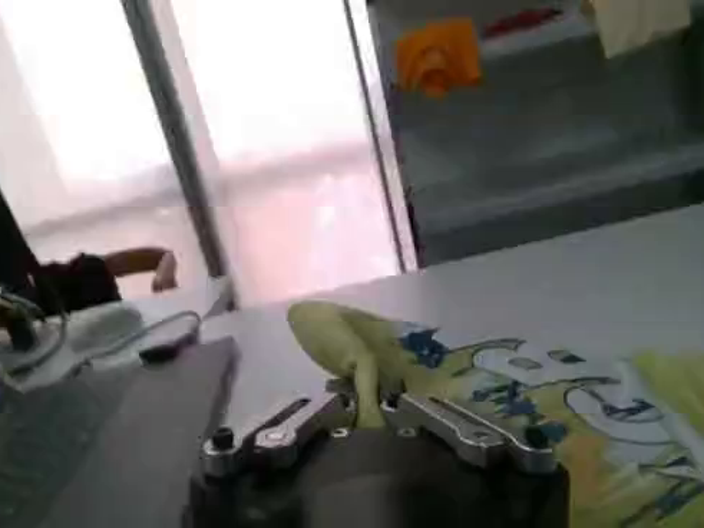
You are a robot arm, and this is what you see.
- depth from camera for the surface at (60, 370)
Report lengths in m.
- The camera is 0.591 m from the surface at (60, 370).
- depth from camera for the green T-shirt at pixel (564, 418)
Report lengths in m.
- The camera is 0.296 m from the green T-shirt at pixel (564, 418).
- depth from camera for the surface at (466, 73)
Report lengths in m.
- The camera is 1.058 m from the surface at (466, 73).
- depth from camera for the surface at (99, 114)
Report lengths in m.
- The camera is 1.676 m from the surface at (99, 114).
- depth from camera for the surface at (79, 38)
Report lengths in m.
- The camera is 1.608 m from the surface at (79, 38).
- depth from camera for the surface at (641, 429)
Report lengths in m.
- The camera is 0.271 m from the surface at (641, 429).
